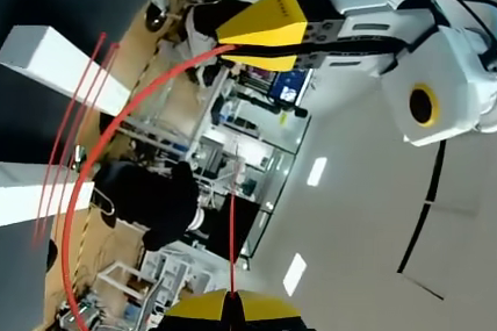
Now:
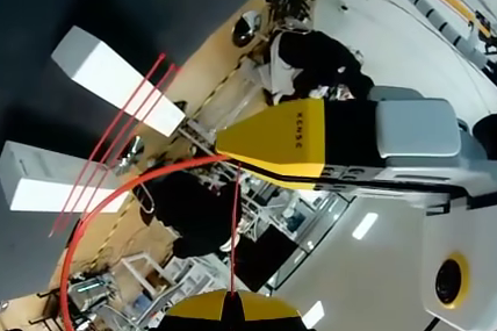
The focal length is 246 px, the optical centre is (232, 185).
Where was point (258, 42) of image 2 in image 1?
[171, 22]
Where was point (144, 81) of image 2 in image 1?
[90, 63]
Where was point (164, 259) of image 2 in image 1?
[137, 262]
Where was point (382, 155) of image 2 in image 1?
[341, 11]
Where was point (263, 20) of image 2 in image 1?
[172, 0]
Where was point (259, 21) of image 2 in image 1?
[169, 2]
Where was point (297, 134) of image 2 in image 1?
[282, 10]
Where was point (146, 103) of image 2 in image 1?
[94, 87]
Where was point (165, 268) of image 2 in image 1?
[141, 270]
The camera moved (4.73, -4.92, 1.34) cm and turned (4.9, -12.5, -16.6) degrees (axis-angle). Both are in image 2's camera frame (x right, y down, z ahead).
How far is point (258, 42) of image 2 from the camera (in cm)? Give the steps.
Match in image 1: (171, 22)
Lens distortion: too large to triangulate
Depth ≈ 208.6 cm
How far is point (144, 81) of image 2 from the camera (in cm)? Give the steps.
Match in image 1: (90, 63)
Lens distortion: too large to triangulate
Depth ≈ 33.9 cm
